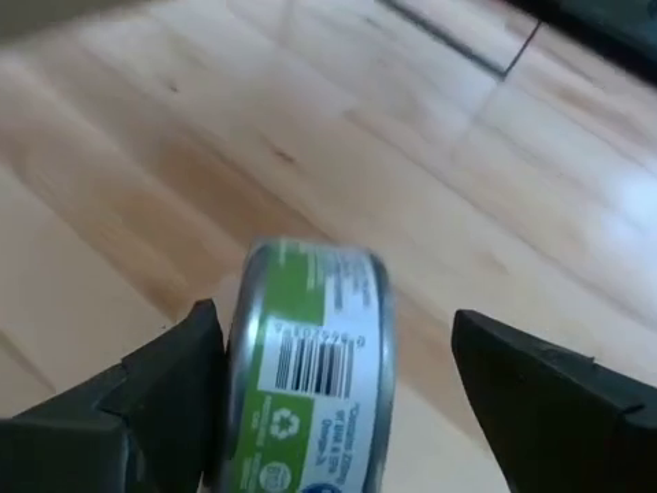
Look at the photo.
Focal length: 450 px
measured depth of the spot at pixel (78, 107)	24.8 cm.
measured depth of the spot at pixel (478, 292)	21.9 cm.
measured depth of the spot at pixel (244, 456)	8.0 cm.
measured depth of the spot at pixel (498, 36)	38.4 cm.
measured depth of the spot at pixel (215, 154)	24.7 cm.
